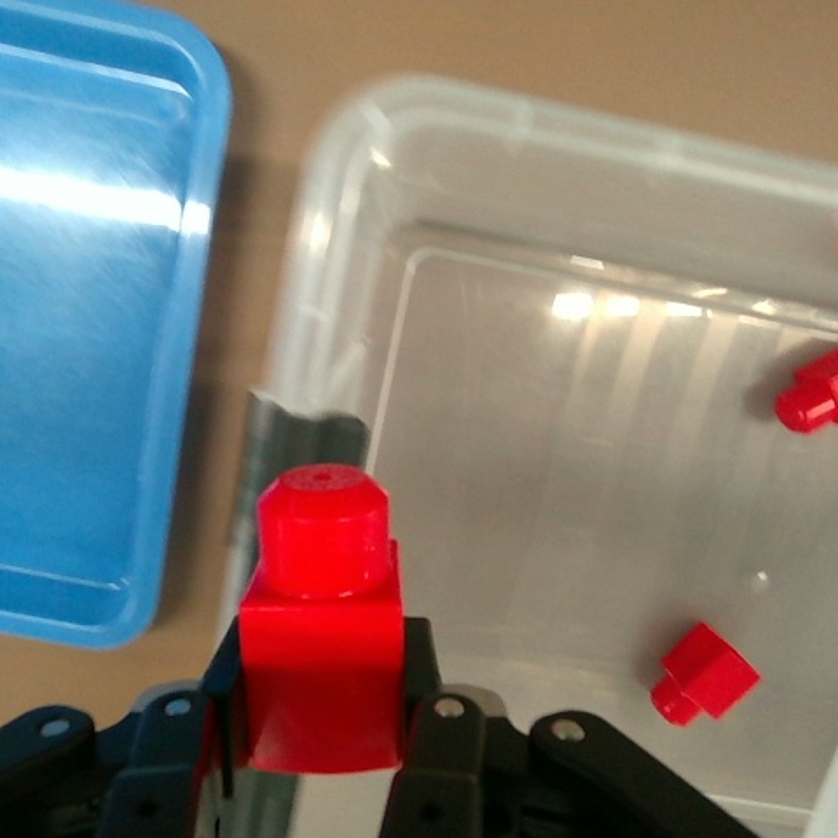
Input: Let's figure out how wide the red block at (318, 629) is.
a: 56 mm b: 31 mm
Output: b
Input: What's the biggest dimension of the red block at (318, 629)?
a: 104 mm b: 61 mm
Output: b
